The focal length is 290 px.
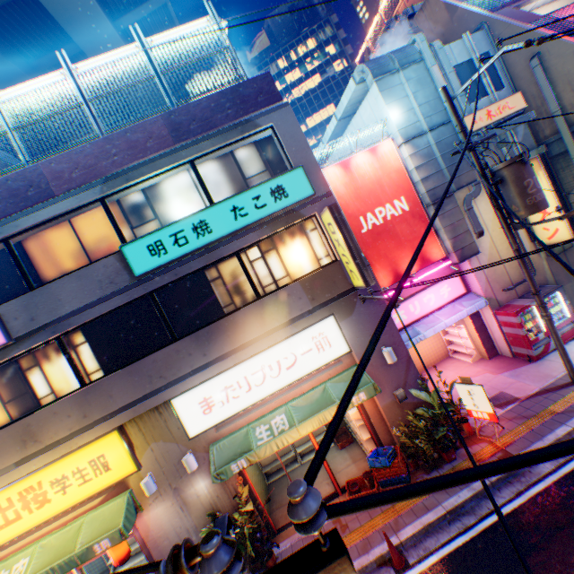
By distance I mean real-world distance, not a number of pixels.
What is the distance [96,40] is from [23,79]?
454 cm

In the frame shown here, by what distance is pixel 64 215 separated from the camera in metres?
8.04

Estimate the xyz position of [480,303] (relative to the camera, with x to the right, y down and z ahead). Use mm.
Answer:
(7666, 658, 11383)

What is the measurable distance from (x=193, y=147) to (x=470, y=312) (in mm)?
11577

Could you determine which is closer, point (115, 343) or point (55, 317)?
point (55, 317)

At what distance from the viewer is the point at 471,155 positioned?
8.52 meters

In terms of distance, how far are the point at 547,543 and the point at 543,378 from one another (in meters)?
5.62

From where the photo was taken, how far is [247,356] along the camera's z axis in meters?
8.51

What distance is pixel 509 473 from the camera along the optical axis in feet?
24.4

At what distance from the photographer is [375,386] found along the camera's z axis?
8227mm

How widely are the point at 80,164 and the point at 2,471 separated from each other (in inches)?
336

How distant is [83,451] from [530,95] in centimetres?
2166

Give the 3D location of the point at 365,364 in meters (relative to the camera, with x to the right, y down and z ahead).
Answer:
(0.36, 0.36, 1.32)

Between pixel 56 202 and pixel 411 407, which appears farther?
pixel 411 407

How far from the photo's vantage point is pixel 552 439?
767cm

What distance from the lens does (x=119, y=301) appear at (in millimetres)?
8086

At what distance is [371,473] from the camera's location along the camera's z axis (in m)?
8.94

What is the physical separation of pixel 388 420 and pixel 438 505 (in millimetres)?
2282

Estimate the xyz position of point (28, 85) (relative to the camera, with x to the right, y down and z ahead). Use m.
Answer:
(-7.09, -5.51, 7.86)

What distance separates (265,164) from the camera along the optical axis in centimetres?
929

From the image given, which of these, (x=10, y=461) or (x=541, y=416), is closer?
(x=10, y=461)
